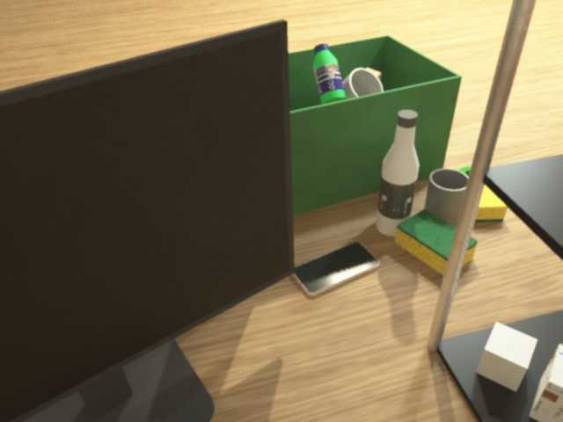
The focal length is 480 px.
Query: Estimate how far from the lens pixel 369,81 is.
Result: Around 977 millimetres.
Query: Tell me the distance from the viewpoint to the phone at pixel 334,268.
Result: Around 802 millimetres.
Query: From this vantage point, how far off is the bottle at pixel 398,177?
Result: Around 791 millimetres.
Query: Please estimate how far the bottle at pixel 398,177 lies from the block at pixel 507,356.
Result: Around 320 millimetres.
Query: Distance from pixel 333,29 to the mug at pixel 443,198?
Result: Around 1162 millimetres.
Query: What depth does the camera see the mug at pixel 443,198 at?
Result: Around 839 millimetres.
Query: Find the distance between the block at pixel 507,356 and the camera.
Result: Around 595 millimetres.
